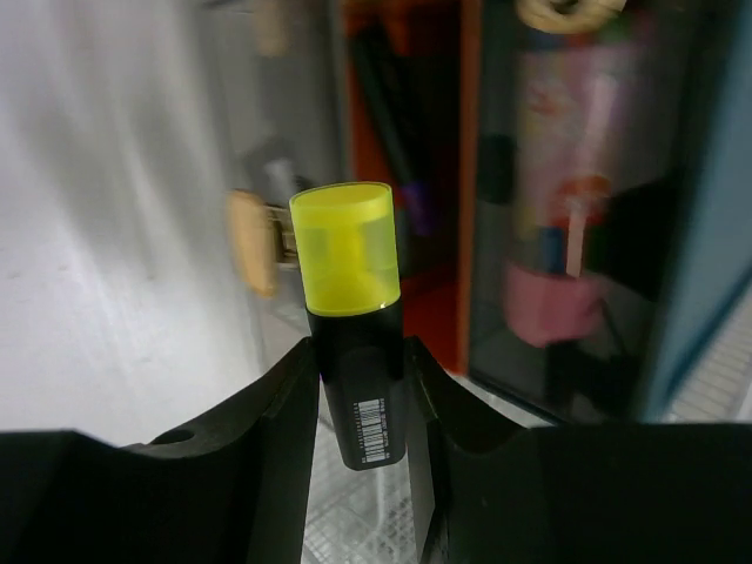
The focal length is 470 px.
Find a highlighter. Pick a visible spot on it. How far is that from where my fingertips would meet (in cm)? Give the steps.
Where the fingertips would meet: at (362, 345), depth ≈ 14.9 cm
Highlighter: at (343, 222), depth ≈ 11.3 cm
Ahead = object depth − fingertip depth = 11.3 − 14.9 = -3.6 cm
Right of the fingertips ≈ -0.3 cm
Down from the fingertips ≈ -3.4 cm
Straight-line distance = √(ahead² + right² + down²) = √((-3.6)² + (-0.3)² + (-3.4)²) = 5.0 cm
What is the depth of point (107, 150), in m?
0.23
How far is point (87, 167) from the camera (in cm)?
22.2
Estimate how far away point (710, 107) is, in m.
0.12
